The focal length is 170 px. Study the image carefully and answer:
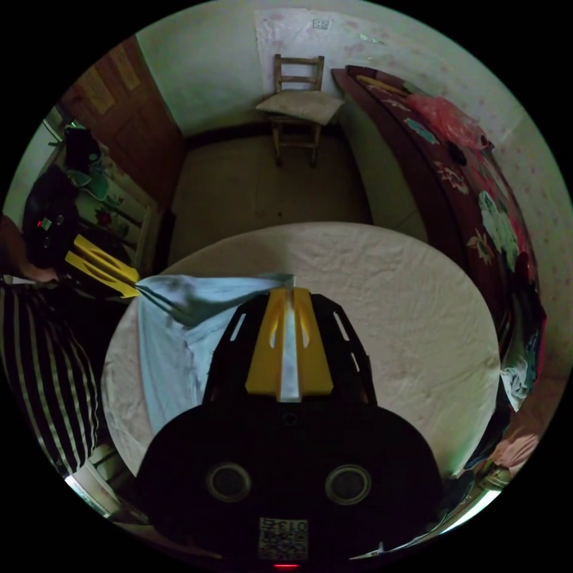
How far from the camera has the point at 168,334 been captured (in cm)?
19.8

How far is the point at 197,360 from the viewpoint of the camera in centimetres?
19.3

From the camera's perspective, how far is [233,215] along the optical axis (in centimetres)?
105.2

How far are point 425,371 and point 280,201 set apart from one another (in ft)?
3.84

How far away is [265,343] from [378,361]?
19.1cm

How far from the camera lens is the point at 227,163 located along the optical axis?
1124 mm

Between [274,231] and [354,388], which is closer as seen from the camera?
[354,388]

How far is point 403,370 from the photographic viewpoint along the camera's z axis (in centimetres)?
19.2

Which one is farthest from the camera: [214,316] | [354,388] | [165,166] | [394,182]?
[165,166]

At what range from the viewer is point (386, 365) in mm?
194

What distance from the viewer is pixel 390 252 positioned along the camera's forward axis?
21.6 cm

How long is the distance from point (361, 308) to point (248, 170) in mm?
1398

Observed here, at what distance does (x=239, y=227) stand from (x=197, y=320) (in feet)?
3.22

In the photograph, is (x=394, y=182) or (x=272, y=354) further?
(x=394, y=182)

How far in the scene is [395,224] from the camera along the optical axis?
0.65 meters

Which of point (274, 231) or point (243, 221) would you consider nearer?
point (274, 231)

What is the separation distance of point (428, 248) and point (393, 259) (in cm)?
9.1

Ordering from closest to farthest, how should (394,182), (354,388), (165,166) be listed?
(354,388) → (394,182) → (165,166)

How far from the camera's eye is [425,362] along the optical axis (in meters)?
0.19

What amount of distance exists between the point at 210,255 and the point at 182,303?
0.08 metres

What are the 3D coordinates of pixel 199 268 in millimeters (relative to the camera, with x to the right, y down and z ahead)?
(-126, -34, 218)

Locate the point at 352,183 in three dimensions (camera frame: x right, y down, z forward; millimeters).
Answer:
(484, -811, 1038)

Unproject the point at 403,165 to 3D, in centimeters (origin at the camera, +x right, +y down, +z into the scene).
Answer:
(47.0, -51.4, 45.6)
